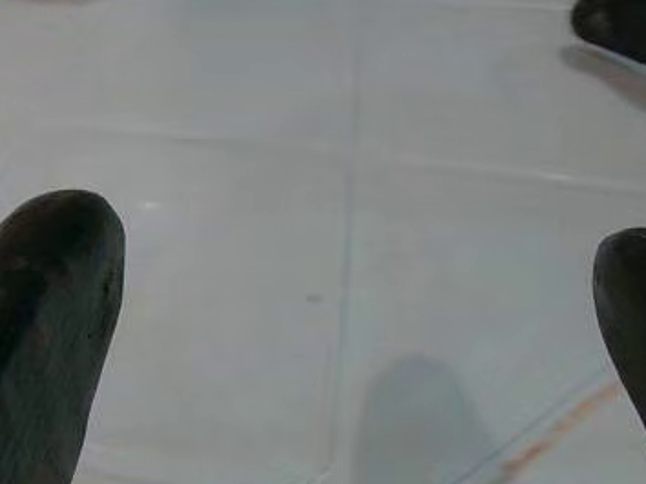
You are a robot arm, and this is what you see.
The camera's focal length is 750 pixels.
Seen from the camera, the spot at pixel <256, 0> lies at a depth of 30.6cm.
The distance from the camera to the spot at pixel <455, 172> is 21.6cm.
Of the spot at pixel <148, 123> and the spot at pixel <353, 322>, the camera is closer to the spot at pixel <353, 322>.
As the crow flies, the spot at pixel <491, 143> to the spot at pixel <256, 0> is 13.4cm.
